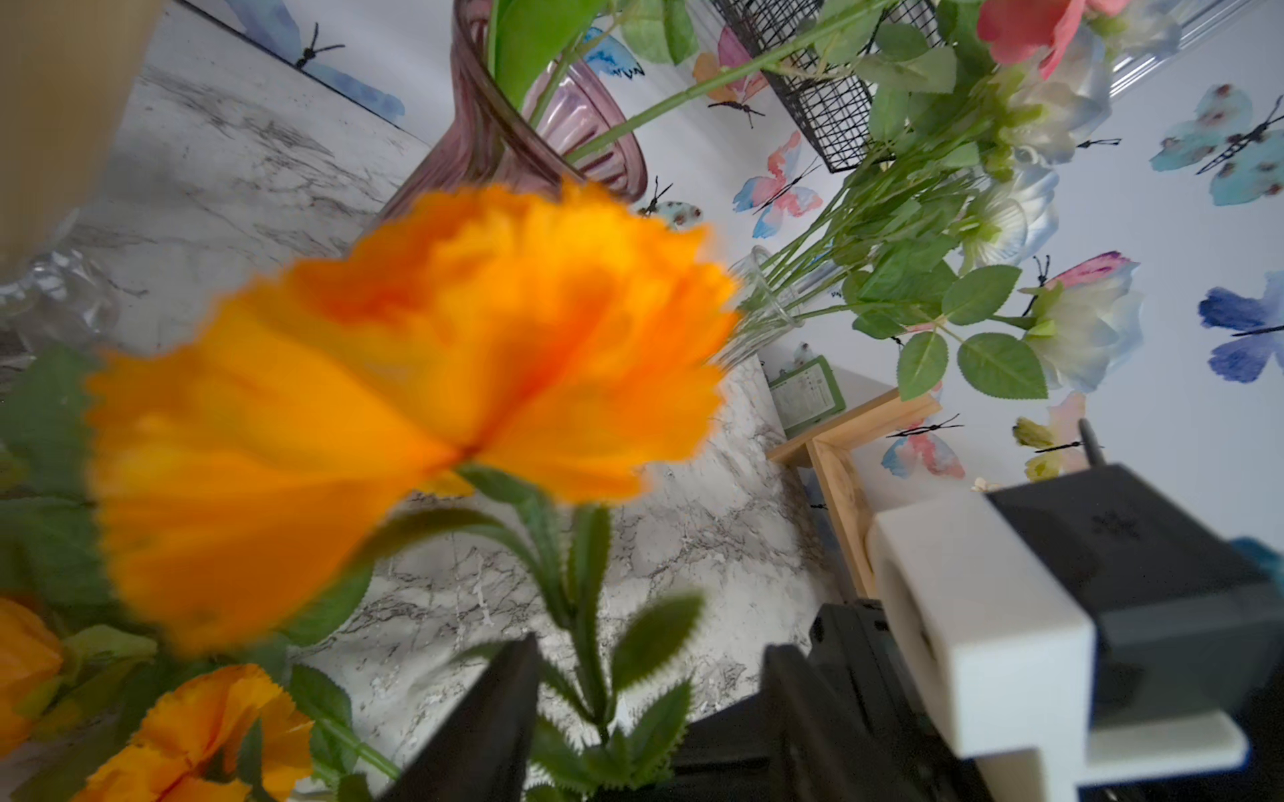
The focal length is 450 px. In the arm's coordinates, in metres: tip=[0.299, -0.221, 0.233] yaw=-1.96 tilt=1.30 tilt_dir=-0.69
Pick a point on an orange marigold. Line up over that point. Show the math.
Orange marigold: pixel (194, 728)
Where the gripper would land: (325, 742)
Gap right in the image ≈ -0.051 m
Gap up in the image ≈ -0.002 m
Image right, in the arm's axes = (cos(yaw), sin(yaw)) = (cos(-1.96), sin(-1.96)) = (-0.379, -0.925)
Image up, in the arm's axes = (-sin(yaw), cos(yaw)) = (0.925, -0.379)
Move = gap right × image right + gap up × image up = -0.051 × (-0.379, -0.925) + (-0.002) × (0.925, -0.379) = (0.017, 0.048) m
Target = tip + move = (0.299, -0.221) + (0.017, 0.048) = (0.316, -0.173) m
Distance to move = √(0.017² + 0.048²) = 0.051 m
Lined up before moving (within 0.02 m)? 0.051 ≥ 0.02, so no
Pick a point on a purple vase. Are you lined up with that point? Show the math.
Purple vase: pixel (492, 148)
Where the gripper would land: (325, 742)
Gap right in the image ≈ -0.065 m (measured in the arm's xy plane; from this camera angle, the point appears right of the landing spot)
Gap up in the image ≈ 0.163 m
Image right, in the arm's axes = (cos(yaw), sin(yaw)) = (cos(-1.96), sin(-1.96)) = (-0.379, -0.925)
Image up, in the arm's axes = (-sin(yaw), cos(yaw)) = (0.925, -0.379)
Move = gap right × image right + gap up × image up = -0.065 × (-0.379, -0.925) + 0.163 × (0.925, -0.379) = (0.175, -0.002) m
Target = tip + move = (0.299, -0.221) + (0.175, -0.002) = (0.474, -0.223) m
Distance to move = √(0.175² + (-0.002)²) = 0.175 m
Lined up (within 0.02 m)? 0.175 ≥ 0.02, so no
